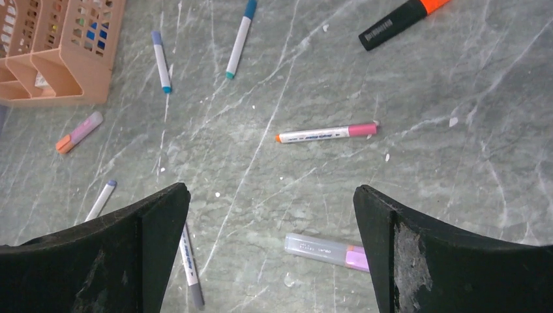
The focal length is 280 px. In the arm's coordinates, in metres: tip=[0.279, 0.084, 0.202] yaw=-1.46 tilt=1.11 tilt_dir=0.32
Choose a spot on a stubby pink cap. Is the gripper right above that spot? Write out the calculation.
Stubby pink cap: at (362, 129)
Going straight down, the gripper lands at: (343, 201)
Gap right in the image ≈ 0.026 m
Gap up in the image ≈ 0.081 m
Image right, in the arm's axes = (cos(yaw), sin(yaw)) = (cos(-1.46), sin(-1.46)) = (0.111, -0.994)
Image up, in the arm's axes = (-sin(yaw), cos(yaw)) = (0.994, 0.111)
Move = gap right × image right + gap up × image up = 0.026 × (0.111, -0.994) + 0.081 × (0.994, 0.111) = (0.083, -0.017) m
Target = tip + move = (0.279, 0.084) + (0.083, -0.017) = (0.362, 0.067) m
Distance to move = √(0.083² + (-0.017)²) = 0.085 m
Lined up (within 0.02 m)? 0.085 ≥ 0.02, so no
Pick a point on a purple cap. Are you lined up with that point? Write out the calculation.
Purple cap: at (357, 259)
Going straight down, the gripper lands at: (343, 201)
Gap right in the image ≈ 0.015 m
Gap up in the image ≈ -0.060 m
Image right, in the arm's axes = (cos(yaw), sin(yaw)) = (cos(-1.46), sin(-1.46)) = (0.111, -0.994)
Image up, in the arm's axes = (-sin(yaw), cos(yaw)) = (0.994, 0.111)
Move = gap right × image right + gap up × image up = 0.015 × (0.111, -0.994) + (-0.060) × (0.994, 0.111) = (-0.058, -0.022) m
Target = tip + move = (0.279, 0.084) + (-0.058, -0.022) = (0.221, 0.062) m
Distance to move = √((-0.058)² + (-0.022)²) = 0.062 m
Lined up (within 0.02 m)? 0.062 ≥ 0.02, so no
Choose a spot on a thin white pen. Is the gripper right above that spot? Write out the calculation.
Thin white pen: at (317, 134)
Going straight down, the gripper lands at: (343, 201)
Gap right in the image ≈ -0.026 m
Gap up in the image ≈ 0.080 m
Image right, in the arm's axes = (cos(yaw), sin(yaw)) = (cos(-1.46), sin(-1.46)) = (0.111, -0.994)
Image up, in the arm's axes = (-sin(yaw), cos(yaw)) = (0.994, 0.111)
Move = gap right × image right + gap up × image up = -0.026 × (0.111, -0.994) + 0.080 × (0.994, 0.111) = (0.077, 0.035) m
Target = tip + move = (0.279, 0.084) + (0.077, 0.035) = (0.356, 0.119) m
Distance to move = √(0.077² + 0.035²) = 0.085 m
Lined up (within 0.02 m)? 0.085 ≥ 0.02, so no
